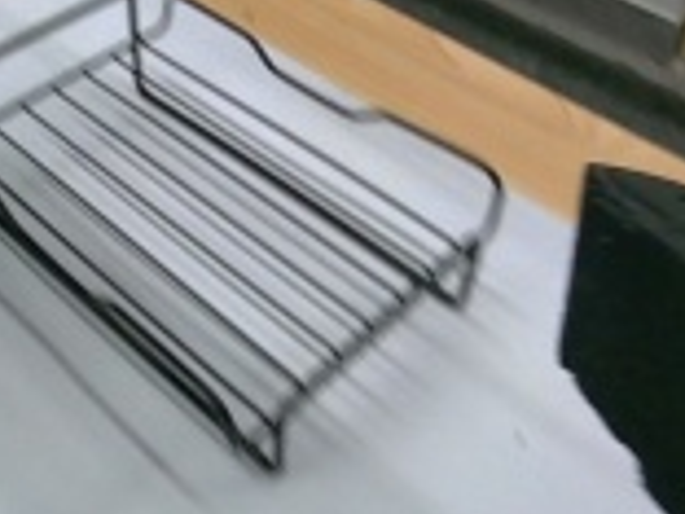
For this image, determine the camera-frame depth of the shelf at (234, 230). 41.6 cm
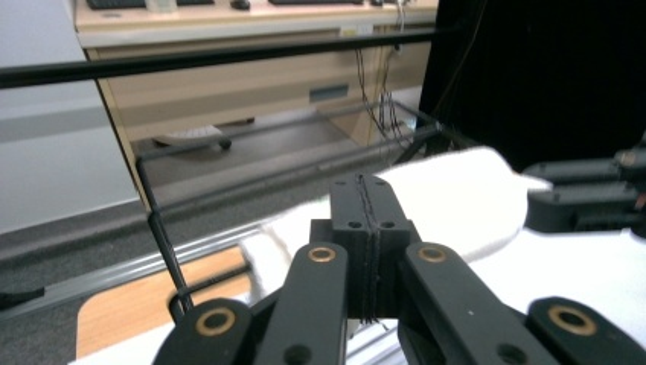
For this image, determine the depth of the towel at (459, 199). 14.5 cm
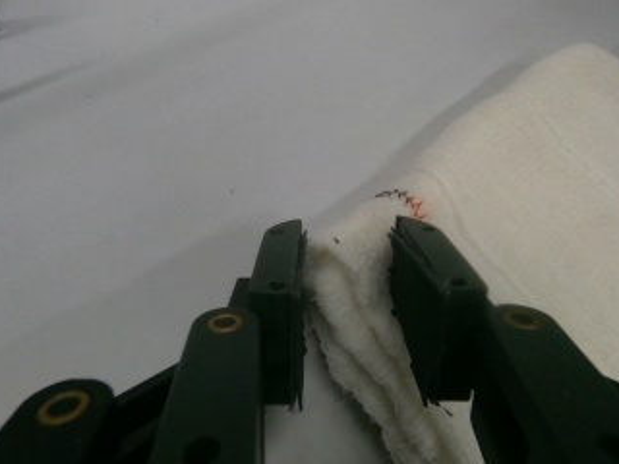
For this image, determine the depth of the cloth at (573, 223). 12.2 cm
